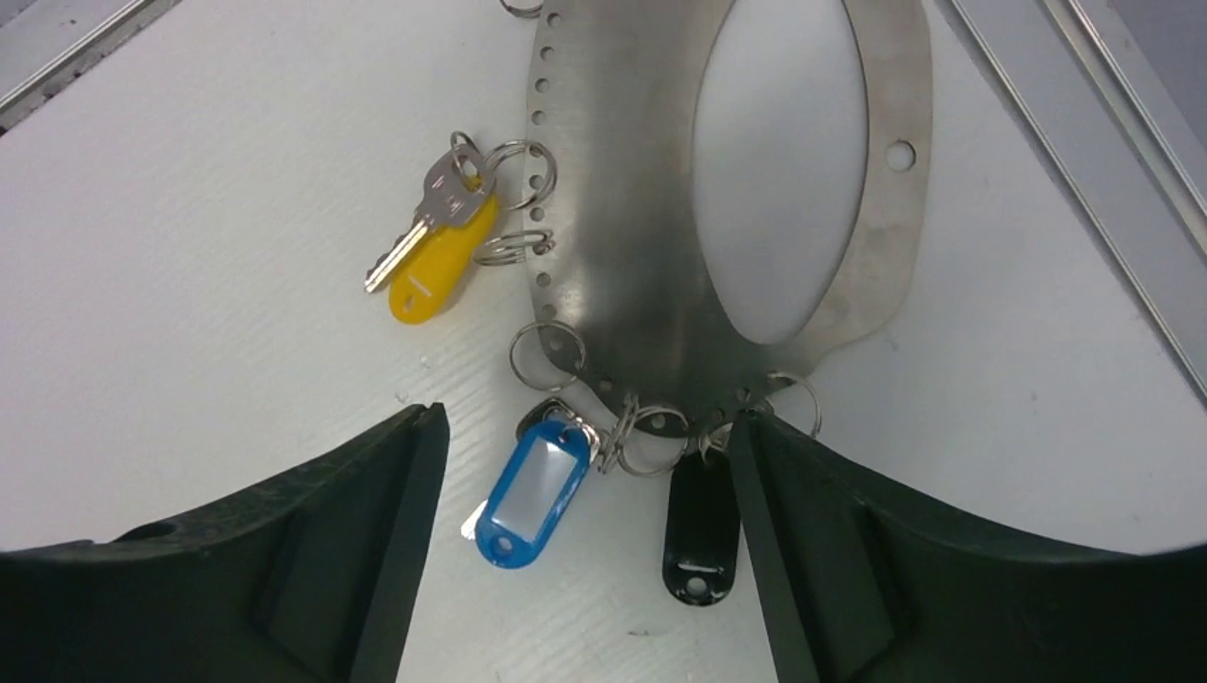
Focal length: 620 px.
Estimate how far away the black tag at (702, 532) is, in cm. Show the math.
True size ≈ 4.9 cm
Edges: (695, 605), (711, 448)
Size in pixels = sqrt((711 - 695)^2 + (605 - 448)^2) = 158 px
Depth = focal length * true size / size in pixels = 620 * 4.9 / 158 = 19.2 cm
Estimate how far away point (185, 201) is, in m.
0.190
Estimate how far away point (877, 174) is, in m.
0.181
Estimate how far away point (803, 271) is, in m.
0.184
